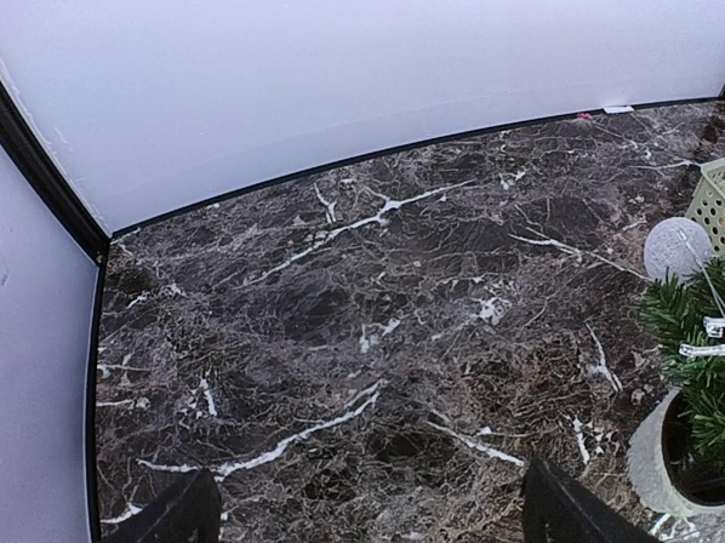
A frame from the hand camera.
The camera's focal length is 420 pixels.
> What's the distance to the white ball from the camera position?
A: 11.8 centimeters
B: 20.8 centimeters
B: 20.8 centimeters
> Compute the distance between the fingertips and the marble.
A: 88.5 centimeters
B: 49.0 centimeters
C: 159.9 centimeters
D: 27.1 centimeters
D: 27.1 centimeters
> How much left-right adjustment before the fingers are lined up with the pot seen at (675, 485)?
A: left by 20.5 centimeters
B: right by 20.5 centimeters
B: right by 20.5 centimeters
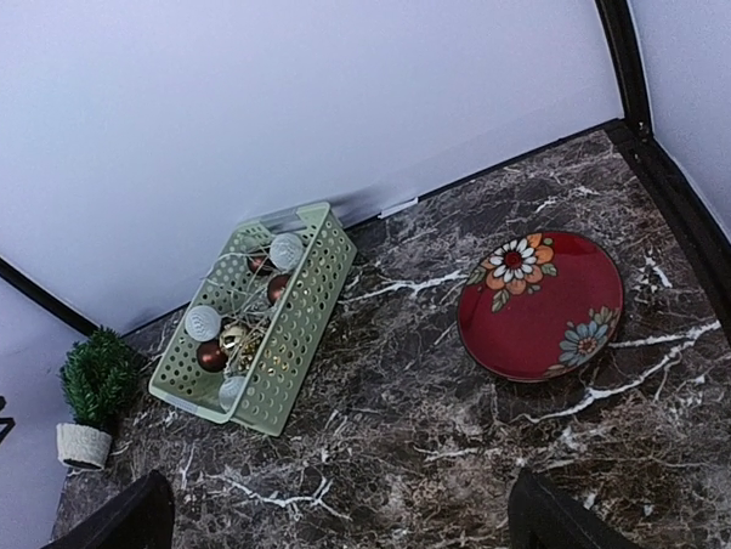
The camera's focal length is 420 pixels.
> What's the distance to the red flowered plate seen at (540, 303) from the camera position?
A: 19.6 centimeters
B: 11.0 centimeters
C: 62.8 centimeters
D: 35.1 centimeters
D: 35.1 centimeters
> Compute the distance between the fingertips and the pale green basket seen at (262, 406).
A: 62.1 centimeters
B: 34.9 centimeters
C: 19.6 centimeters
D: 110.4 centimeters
B: 34.9 centimeters
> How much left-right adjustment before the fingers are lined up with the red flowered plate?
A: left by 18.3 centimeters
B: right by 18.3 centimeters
B: right by 18.3 centimeters
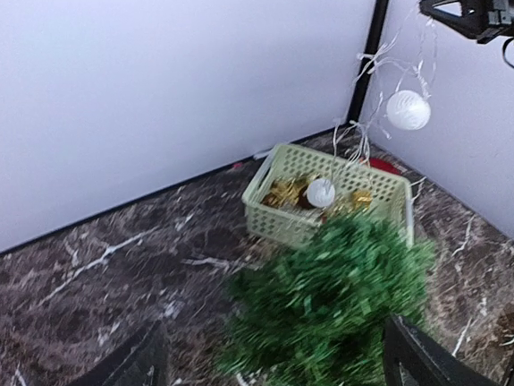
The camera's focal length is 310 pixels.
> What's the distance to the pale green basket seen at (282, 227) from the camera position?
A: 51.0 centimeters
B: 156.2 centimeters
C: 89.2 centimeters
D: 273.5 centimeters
A: 51.0 centimeters
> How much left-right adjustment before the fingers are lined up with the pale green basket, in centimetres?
right by 1.6 centimeters
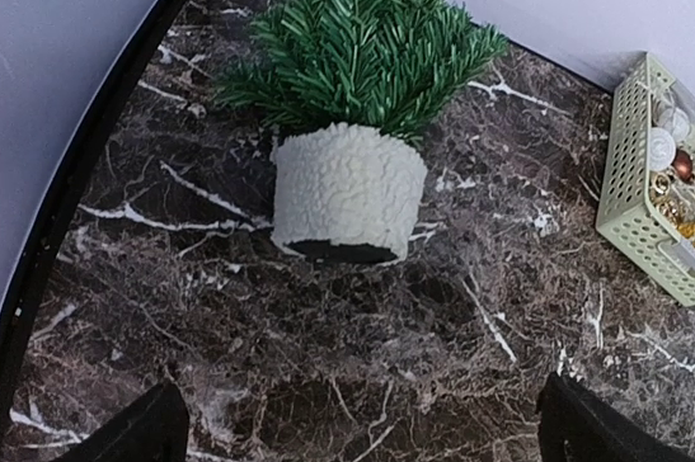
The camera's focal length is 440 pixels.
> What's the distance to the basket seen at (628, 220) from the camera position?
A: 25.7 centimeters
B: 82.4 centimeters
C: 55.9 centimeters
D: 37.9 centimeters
D: 37.9 centimeters
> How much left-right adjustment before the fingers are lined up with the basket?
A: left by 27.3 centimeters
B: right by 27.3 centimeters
B: right by 27.3 centimeters
